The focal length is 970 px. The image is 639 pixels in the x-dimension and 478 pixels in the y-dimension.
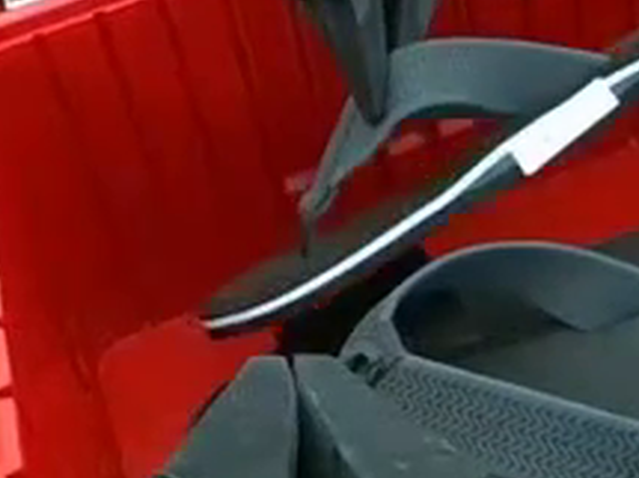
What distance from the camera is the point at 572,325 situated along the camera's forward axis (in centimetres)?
35.3

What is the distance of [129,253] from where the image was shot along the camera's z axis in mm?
531

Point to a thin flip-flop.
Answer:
[542,138]

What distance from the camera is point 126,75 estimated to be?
48.1 centimetres

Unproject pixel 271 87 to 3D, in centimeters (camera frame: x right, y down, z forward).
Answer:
(-2.7, -8.1, 51.7)

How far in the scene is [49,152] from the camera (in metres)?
0.477

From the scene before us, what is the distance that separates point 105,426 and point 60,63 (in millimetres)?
180

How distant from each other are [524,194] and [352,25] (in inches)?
10.06

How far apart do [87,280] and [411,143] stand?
0.194 m

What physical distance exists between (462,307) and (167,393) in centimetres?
20.8

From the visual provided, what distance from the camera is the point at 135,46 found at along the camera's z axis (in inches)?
18.74

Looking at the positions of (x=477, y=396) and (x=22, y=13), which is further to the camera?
(x=22, y=13)

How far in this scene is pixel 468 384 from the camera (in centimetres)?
31.0

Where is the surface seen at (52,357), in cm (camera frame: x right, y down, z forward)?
(-10.3, 4.6, 36.1)

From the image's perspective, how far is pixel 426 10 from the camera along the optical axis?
39.2 centimetres

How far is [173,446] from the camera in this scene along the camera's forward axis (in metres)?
0.484
